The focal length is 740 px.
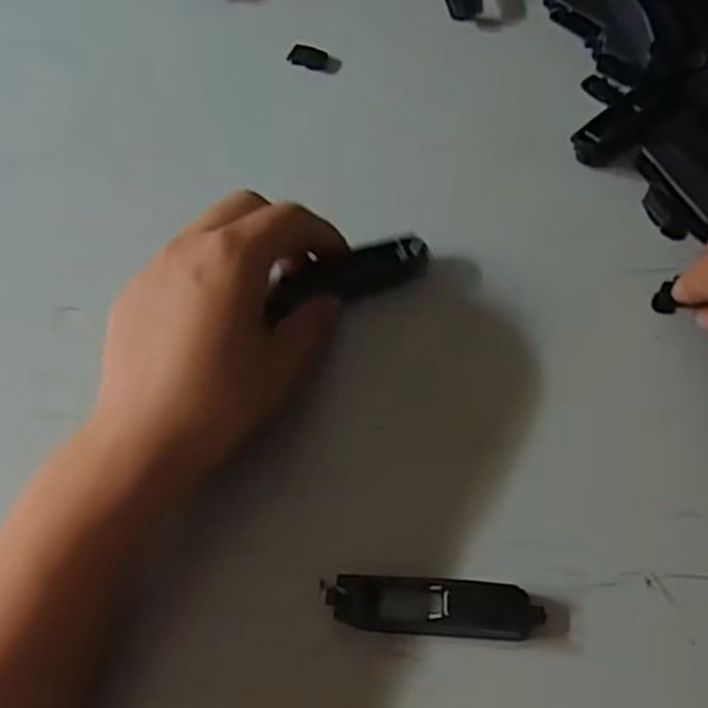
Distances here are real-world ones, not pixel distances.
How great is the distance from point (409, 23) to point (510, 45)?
0.194ft

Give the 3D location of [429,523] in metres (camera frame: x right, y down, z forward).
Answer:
(0.029, 0.066, 0.288)

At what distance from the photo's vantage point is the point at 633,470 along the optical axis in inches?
12.76

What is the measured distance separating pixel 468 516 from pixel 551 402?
0.265 ft

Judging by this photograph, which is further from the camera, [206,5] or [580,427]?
[206,5]

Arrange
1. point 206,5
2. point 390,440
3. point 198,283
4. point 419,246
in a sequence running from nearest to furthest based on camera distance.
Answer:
point 198,283 < point 390,440 < point 419,246 < point 206,5

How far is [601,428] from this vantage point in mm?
334

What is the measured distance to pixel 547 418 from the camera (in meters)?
0.341

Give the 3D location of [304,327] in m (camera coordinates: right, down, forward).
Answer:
(-0.020, -0.010, 0.298)

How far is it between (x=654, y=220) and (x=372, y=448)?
18.1 cm

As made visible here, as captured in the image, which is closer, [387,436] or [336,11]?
[387,436]

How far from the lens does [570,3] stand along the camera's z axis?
417 millimetres

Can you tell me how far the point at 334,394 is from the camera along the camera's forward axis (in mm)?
303

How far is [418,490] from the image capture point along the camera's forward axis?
0.294 metres

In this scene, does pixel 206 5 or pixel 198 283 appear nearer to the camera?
pixel 198 283

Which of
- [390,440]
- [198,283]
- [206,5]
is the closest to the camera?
[198,283]

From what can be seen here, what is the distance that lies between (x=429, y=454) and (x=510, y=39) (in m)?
0.254

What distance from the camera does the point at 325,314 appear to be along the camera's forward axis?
0.307 m

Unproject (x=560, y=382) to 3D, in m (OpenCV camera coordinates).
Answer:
(0.095, 0.013, 0.343)

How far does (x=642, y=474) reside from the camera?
0.322 metres

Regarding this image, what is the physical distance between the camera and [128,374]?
0.252 metres
